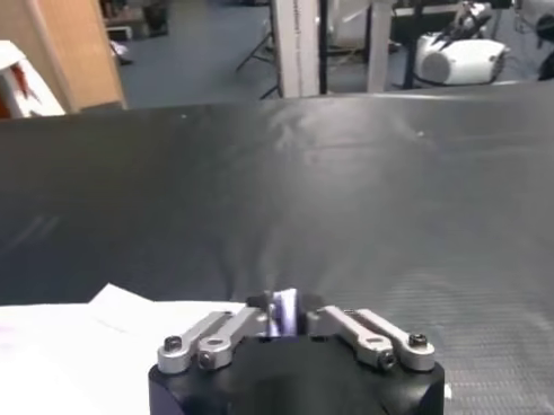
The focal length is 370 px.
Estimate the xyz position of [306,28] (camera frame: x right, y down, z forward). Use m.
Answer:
(0.084, -0.515, 1.080)

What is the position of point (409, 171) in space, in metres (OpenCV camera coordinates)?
(0.120, -0.032, 0.342)

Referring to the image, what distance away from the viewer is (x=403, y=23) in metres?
2.986

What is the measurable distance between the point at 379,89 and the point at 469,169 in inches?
44.55

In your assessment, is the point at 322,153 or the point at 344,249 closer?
the point at 344,249

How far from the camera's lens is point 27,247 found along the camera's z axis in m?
0.296

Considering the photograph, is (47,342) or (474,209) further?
(474,209)

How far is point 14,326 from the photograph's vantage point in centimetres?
23.0

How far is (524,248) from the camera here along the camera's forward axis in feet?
0.849

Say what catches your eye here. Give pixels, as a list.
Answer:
- shirt (283, 311)

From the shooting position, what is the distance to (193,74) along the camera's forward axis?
3174 millimetres

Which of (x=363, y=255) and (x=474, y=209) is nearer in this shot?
(x=363, y=255)

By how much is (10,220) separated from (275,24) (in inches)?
39.17

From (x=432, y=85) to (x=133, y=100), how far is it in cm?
214.2

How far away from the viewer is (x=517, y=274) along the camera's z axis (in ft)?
0.792

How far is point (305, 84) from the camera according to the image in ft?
3.860

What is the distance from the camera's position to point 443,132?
0.393 metres

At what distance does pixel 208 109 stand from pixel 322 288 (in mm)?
325
